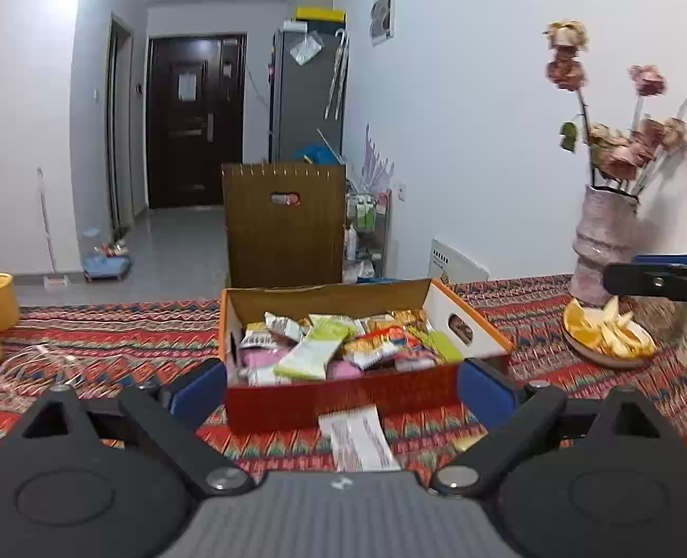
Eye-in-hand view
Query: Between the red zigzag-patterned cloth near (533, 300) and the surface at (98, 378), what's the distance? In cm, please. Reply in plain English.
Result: Going straight from the red zigzag-patterned cloth near (533, 300) to the surface at (98, 378) covers 76.9 centimetres.
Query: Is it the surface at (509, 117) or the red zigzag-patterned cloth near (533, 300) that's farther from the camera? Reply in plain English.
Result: Of the two, the surface at (509, 117) and the red zigzag-patterned cloth near (533, 300), the farther is the surface at (509, 117).
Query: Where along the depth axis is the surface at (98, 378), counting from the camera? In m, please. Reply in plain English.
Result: The camera is separated from the surface at (98, 378) by 0.433 metres.
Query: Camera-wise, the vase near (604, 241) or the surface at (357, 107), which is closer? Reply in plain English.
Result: Between the vase near (604, 241) and the surface at (357, 107), the one closer to the camera is the vase near (604, 241).
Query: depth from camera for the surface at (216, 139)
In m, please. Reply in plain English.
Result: The range from the camera to the surface at (216, 139) is 4.334 metres.
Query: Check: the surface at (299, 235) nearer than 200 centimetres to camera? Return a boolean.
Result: True
